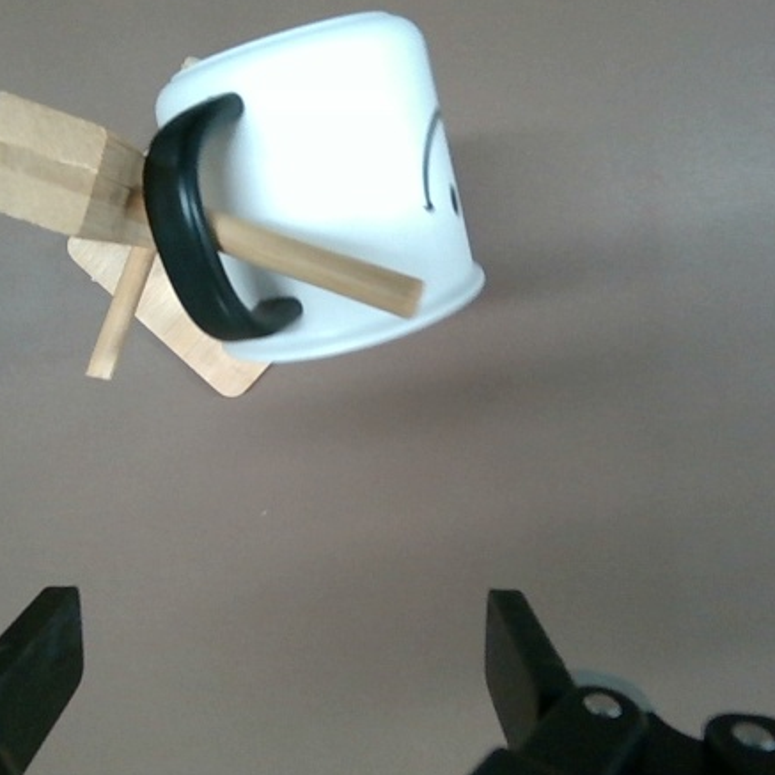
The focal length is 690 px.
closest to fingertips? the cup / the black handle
The black handle
